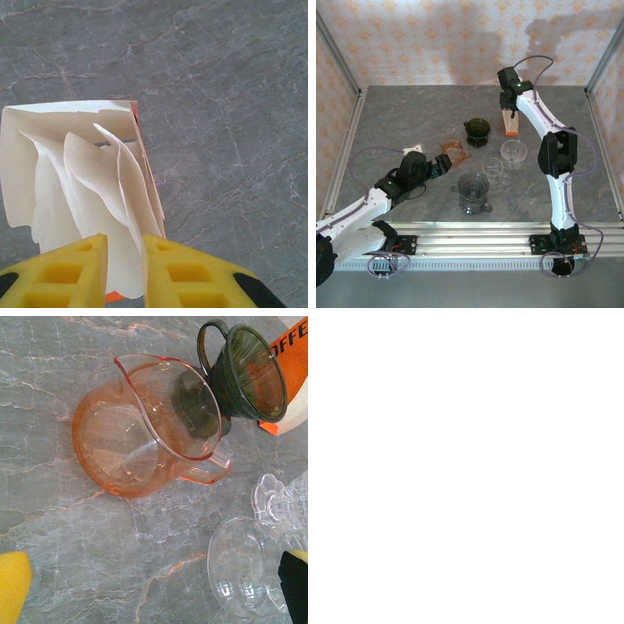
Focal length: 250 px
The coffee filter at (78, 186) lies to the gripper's left.
